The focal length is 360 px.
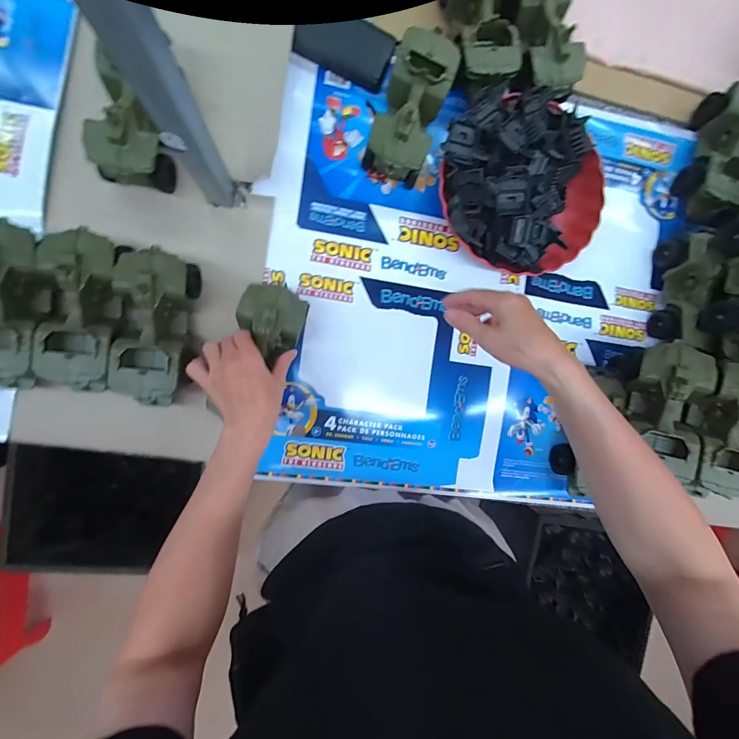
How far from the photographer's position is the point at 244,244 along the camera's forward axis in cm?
51.0

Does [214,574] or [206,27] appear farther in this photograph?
[206,27]

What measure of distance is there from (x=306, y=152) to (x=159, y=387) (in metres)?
0.37

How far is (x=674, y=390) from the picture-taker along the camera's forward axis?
0.44 meters

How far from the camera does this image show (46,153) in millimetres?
451

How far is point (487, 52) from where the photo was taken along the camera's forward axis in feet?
1.53

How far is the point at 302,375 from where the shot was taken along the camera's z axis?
1.673ft

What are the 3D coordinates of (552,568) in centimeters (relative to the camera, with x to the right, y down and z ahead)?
(56.1, 61.1, 109.5)

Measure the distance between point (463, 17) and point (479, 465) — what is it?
636 mm

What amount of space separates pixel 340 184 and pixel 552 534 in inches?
44.49

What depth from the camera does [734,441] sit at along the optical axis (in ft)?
1.51

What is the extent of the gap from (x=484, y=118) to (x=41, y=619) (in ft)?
5.48

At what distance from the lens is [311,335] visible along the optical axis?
51.2 centimetres

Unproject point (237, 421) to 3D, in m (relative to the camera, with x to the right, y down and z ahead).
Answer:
(-0.134, 0.053, 0.362)

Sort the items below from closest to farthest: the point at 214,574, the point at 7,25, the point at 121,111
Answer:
1. the point at 214,574
2. the point at 121,111
3. the point at 7,25

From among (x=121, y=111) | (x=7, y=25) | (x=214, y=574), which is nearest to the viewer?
(x=214, y=574)

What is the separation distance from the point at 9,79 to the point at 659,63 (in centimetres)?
94.1

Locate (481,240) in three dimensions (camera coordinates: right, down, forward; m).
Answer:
(0.158, -0.182, 0.503)

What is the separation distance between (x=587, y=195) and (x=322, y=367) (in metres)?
0.46

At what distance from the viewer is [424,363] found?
21.14 inches

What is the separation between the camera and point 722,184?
52.2 centimetres

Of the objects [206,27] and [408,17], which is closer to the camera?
[206,27]

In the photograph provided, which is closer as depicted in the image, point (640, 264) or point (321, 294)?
point (321, 294)
